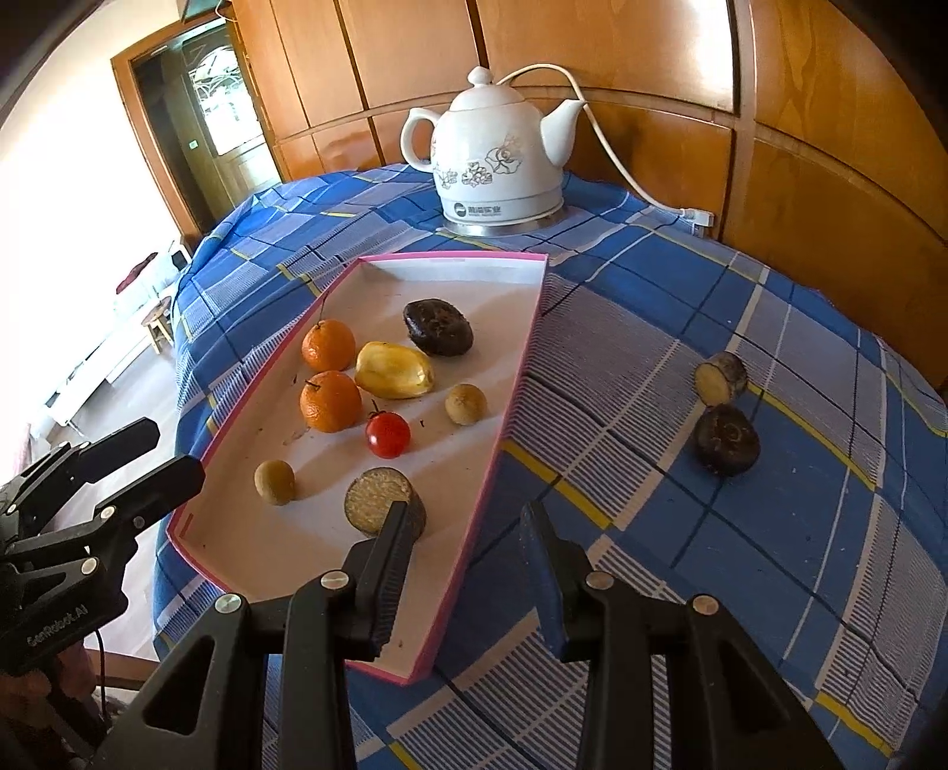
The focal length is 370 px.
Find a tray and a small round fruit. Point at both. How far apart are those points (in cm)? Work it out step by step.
Tray: at (255, 549), depth ≈ 18.7 cm
Small round fruit: at (466, 404), depth ≈ 20.2 cm
Difference across the image ≈ 15.7 cm
Depth difference = 20.2 − 18.7 = 1.5 cm
Straight-line distance = √(difference across the image² + depth difference²) = √(15.7² + 1.5²) = 15.8 cm
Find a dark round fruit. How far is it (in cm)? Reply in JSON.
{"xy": [726, 437], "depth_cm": 16.4}
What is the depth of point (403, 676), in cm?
11.3
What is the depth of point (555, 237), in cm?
34.8
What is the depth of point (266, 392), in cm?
25.1
